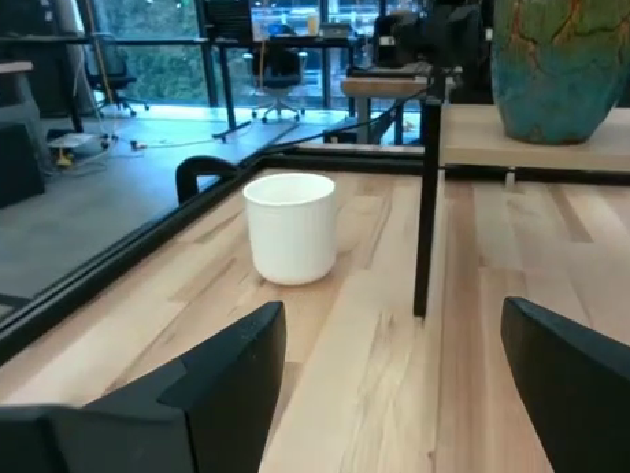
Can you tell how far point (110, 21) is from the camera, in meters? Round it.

Approx. 4.52 m

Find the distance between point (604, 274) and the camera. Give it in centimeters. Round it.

Approx. 42 cm

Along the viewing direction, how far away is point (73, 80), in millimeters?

Approx. 4075 mm

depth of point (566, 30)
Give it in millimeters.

Approx. 269 mm

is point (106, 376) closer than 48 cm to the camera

Yes

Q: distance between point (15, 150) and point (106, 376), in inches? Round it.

Approx. 132 in

